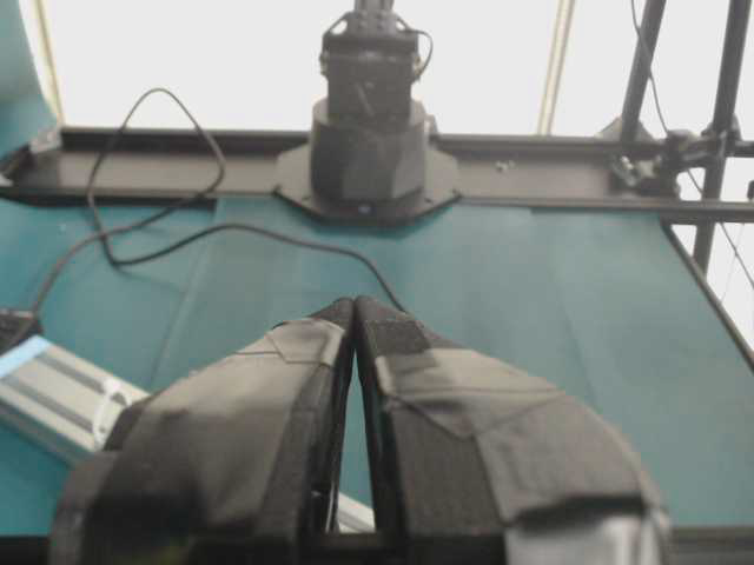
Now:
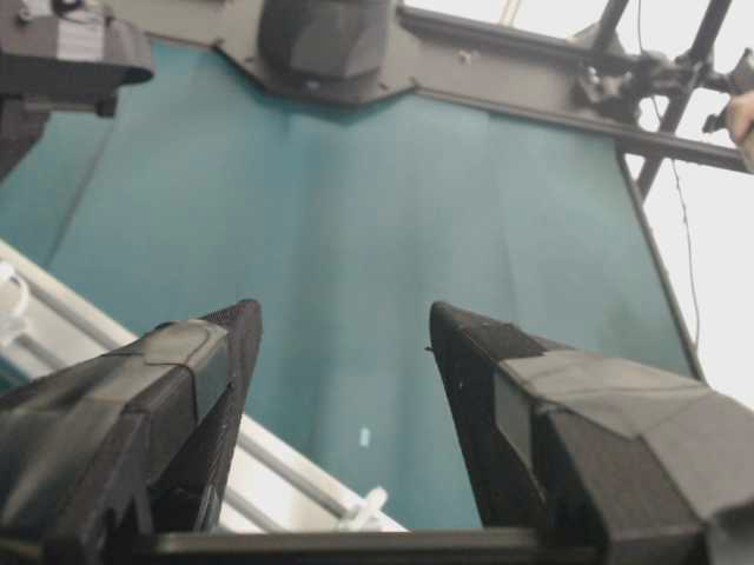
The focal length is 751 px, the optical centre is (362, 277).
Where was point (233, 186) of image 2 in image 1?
[304, 301]
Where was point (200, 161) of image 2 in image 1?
[273, 285]
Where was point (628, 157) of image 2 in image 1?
[675, 227]
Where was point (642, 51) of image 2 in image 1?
[667, 132]
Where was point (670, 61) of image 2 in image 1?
[697, 136]
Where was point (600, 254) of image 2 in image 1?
[660, 312]
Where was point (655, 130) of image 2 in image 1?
[697, 199]
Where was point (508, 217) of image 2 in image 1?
[564, 292]
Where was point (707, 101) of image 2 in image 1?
[744, 168]
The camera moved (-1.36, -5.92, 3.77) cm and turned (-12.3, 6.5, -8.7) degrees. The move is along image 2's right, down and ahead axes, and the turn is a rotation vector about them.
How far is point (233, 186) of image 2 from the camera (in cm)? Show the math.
Match in image 1: (304, 301)
Lens distortion: small
With the camera's turn undone = (304, 301) rotated by (12.3, -6.5, 8.7) degrees = (225, 122)
Disparity in y = 122 - 186 = -64 px
Pixels from centre = 122 - 277 = -155 px
Depth = (focal length * move down - pixels from centre * move ahead) / disparity = (751 * (-5.92) - (-155) * 3.77) / (-64) = (-4445.92 - (-584.35)) / (-64) = -3861.57 / (-64) = 60.3 cm
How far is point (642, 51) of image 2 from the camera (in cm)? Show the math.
Match in image 1: (667, 132)
Lens distortion: small
With the camera's turn undone = (667, 132) rotated by (12.3, -6.5, 8.7) degrees = (617, 9)
Disparity in y = 9 - 51 = -42 px
Pixels from centre = 9 - 277 = -268 px
Depth = (focal length * move down - pixels from centre * move ahead) / disparity = (751 * (-5.92) - (-268) * 3.77) / (-42) = (-4445.92 - (-1010.36)) / (-42) = -3435.56 / (-42) = 81.8 cm
